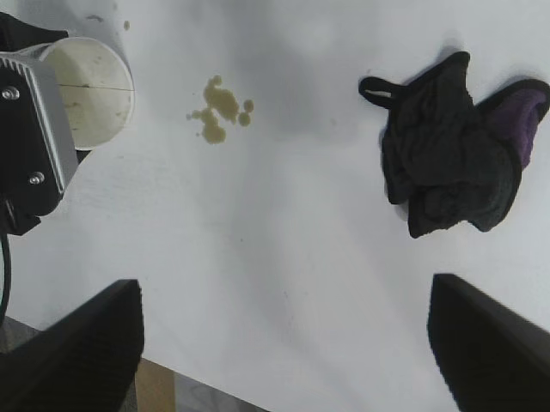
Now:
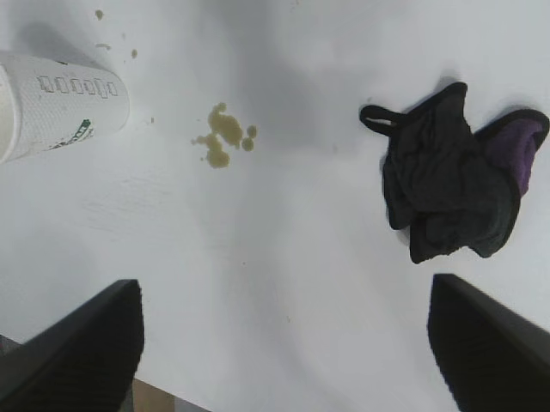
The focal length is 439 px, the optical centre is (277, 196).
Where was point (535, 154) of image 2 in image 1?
[538, 125]
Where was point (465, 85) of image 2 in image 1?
[467, 54]
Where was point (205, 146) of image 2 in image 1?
[201, 121]
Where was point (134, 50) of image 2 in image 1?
[126, 21]
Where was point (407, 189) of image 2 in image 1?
[407, 162]
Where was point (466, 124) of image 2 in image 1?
[468, 95]
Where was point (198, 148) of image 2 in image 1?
[194, 122]
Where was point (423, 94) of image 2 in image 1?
[424, 65]
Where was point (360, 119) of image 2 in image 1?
[359, 92]
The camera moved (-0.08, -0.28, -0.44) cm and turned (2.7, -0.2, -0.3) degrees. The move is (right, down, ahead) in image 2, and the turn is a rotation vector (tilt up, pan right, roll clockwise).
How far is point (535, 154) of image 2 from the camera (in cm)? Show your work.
Same point in image 1: (538, 125)
Lens distortion: small
Without the rotation = (538, 125) rotated by (-2.7, 0.2, 0.3) degrees = (539, 147)
Parallax in y = 147 - 154 = -7 px, too small to triangulate
Depth by eye ≈ 26.3 cm
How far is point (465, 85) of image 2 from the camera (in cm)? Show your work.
Same point in image 1: (467, 54)
Lens distortion: small
Without the rotation = (467, 54) rotated by (-2.7, 0.2, 0.3) degrees = (467, 77)
Parallax in y = 77 - 85 = -8 px, too small to triangulate
Depth by eye ≈ 26.6 cm
